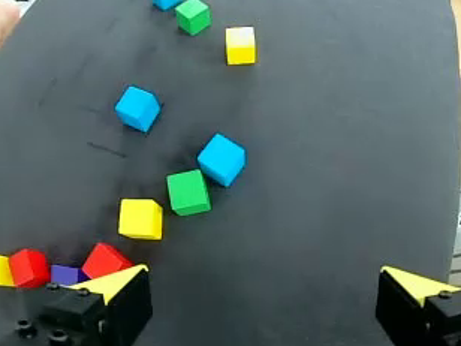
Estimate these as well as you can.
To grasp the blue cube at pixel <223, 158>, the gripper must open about three centimetres.
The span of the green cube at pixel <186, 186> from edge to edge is three centimetres.
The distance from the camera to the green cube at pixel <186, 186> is twenty-six centimetres.
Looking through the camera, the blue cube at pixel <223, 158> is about twenty-seven centimetres away.
